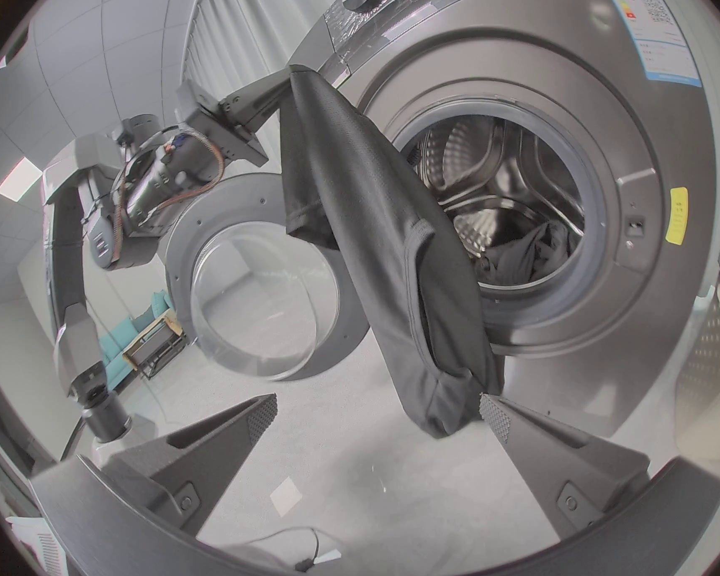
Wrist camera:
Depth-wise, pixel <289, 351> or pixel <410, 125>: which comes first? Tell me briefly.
Pixel <410, 125>, by the look of it.

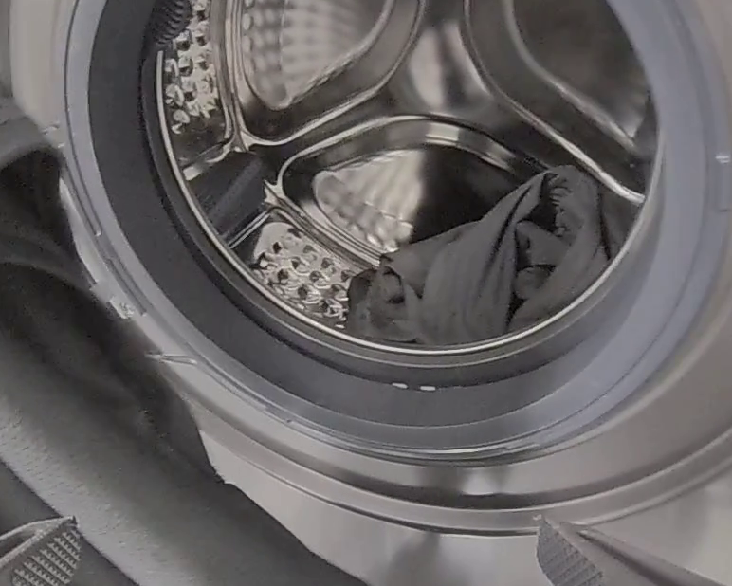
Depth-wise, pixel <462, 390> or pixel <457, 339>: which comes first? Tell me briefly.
Pixel <462, 390>, by the look of it.

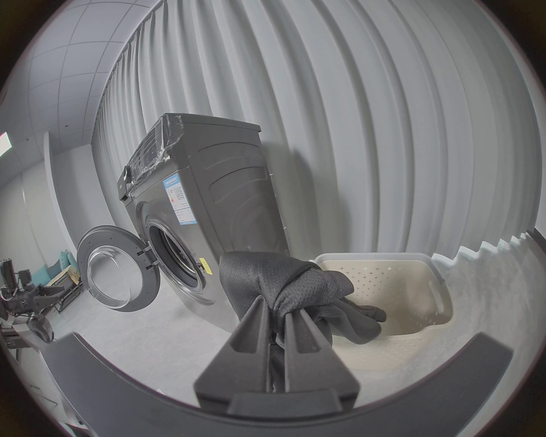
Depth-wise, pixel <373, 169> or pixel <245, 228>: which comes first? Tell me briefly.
Pixel <245, 228>, by the look of it.

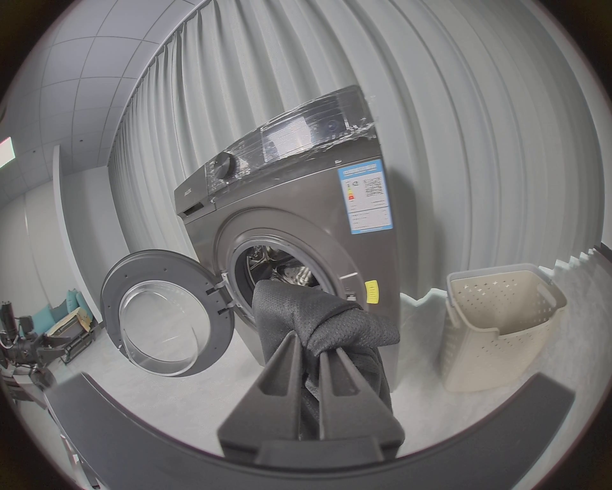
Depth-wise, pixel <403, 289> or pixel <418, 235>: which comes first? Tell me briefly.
Pixel <418, 235>, by the look of it.

